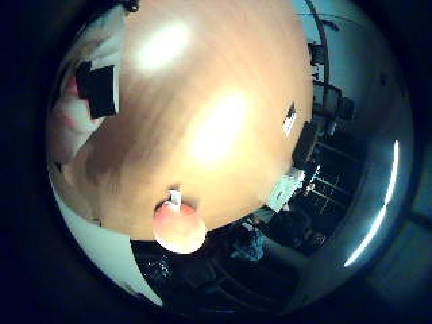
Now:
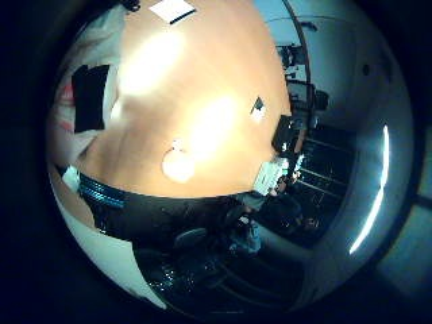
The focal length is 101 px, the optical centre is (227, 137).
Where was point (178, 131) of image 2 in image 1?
[175, 171]
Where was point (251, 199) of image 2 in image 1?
[261, 210]
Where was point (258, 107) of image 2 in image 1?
[289, 116]
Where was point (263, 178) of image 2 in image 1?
[279, 194]
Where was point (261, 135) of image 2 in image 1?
[286, 147]
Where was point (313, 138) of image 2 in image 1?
[325, 143]
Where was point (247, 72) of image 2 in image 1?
[286, 65]
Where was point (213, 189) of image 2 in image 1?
[225, 219]
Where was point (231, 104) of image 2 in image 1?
[265, 114]
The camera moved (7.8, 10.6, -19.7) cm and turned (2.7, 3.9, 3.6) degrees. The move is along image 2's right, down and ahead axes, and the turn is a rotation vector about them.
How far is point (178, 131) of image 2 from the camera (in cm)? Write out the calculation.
In image 1: (175, 171)
Lens distortion: too large to triangulate
Estimated depth ≈ 36.9 cm
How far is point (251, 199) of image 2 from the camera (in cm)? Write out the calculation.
In image 1: (261, 210)
Lens distortion: too large to triangulate
Estimated depth ≈ 130.7 cm
